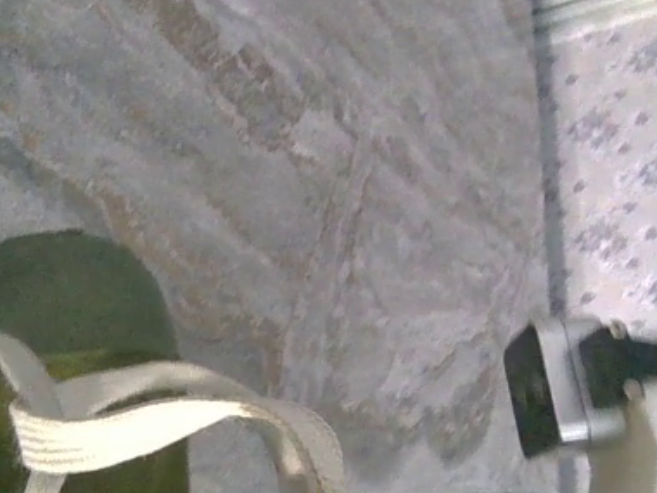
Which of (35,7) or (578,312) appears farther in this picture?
(578,312)

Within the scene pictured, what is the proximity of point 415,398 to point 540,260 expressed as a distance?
0.866ft

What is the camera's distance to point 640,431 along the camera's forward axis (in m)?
0.20

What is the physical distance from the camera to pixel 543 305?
24.38 inches

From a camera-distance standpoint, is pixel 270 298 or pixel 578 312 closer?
pixel 270 298

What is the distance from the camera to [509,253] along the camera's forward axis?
56.5 cm

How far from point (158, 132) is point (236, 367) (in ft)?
0.35

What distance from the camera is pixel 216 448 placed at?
28.1 cm

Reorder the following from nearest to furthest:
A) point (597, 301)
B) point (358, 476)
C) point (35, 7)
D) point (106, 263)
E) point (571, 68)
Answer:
point (106, 263), point (35, 7), point (358, 476), point (597, 301), point (571, 68)

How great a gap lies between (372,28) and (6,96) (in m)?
0.26

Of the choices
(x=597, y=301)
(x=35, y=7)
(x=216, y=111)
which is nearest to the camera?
(x=35, y=7)

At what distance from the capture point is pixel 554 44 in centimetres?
75.0

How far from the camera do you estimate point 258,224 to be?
32.0 centimetres

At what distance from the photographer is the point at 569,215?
0.72 metres

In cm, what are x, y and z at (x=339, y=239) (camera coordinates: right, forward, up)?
(0.6, 37.2, 0.3)

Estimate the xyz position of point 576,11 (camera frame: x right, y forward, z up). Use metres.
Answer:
(0.258, 0.723, 0.244)

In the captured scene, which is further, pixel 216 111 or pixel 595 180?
pixel 595 180

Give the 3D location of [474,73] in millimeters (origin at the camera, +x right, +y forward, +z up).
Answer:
(115, 547, 136)

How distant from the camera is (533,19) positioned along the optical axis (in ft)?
2.41

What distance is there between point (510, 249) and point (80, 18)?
410 mm

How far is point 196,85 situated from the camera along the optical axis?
0.30 m

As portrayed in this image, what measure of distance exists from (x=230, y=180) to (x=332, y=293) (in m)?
0.09

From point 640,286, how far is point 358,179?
40.2 centimetres
